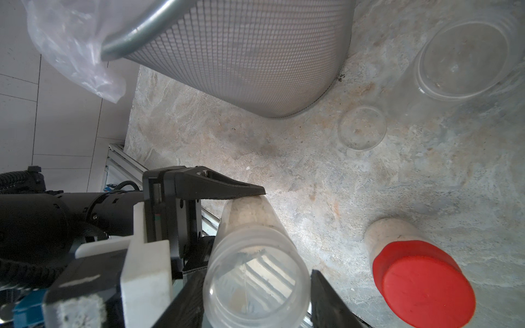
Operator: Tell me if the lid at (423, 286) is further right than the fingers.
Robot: yep
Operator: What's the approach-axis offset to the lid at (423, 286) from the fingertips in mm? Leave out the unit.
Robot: 45
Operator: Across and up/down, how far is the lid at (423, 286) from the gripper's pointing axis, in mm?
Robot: right by 153, then down by 71
